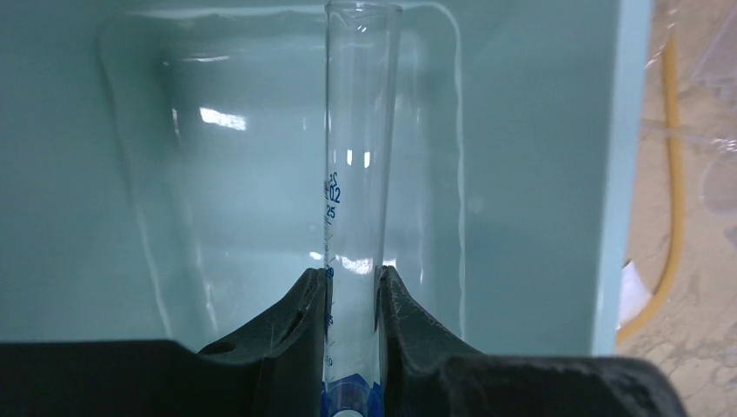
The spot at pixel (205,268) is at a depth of 0.241m.
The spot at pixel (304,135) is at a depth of 0.235m.
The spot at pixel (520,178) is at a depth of 0.170m.
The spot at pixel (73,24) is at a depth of 0.149m.
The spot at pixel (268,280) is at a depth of 0.253m.
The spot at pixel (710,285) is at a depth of 0.349m.
